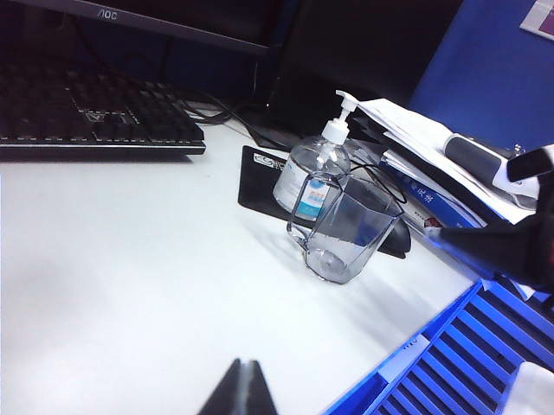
The vector from the monitor bezel located at x=106, y=15 to point x=273, y=193 has a length of 29.1 centimetres.
Along the camera's viewing axis, the monitor bezel located at x=106, y=15 is 44.1 centimetres out.
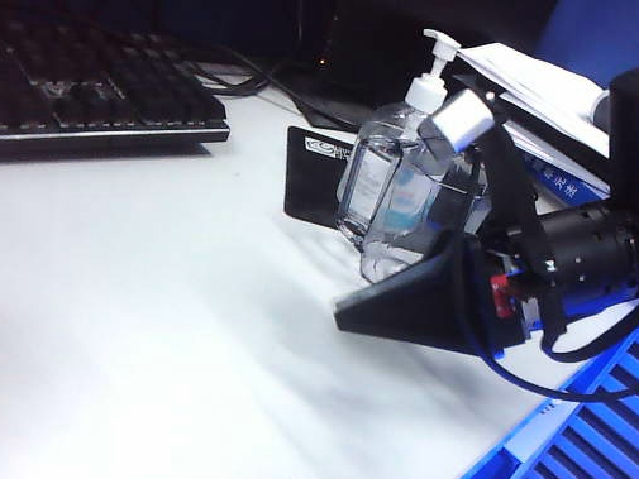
The vector from point x=376, y=181 to the pump bottle located at x=425, y=101 has a length of 7.7 centimetres.
Along the camera's viewing axis, the pump bottle located at x=425, y=101 is 47.6 centimetres out.
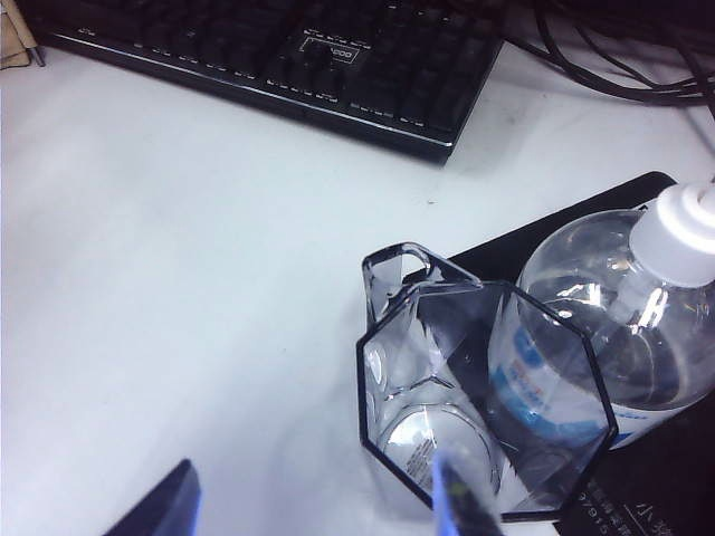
The vector from the bottle located at x=626, y=323 to the black mat located at x=659, y=480 has a length of 10.6 centimetres.
Along the camera's viewing axis, point x=111, y=173 is 34.2 centimetres out.
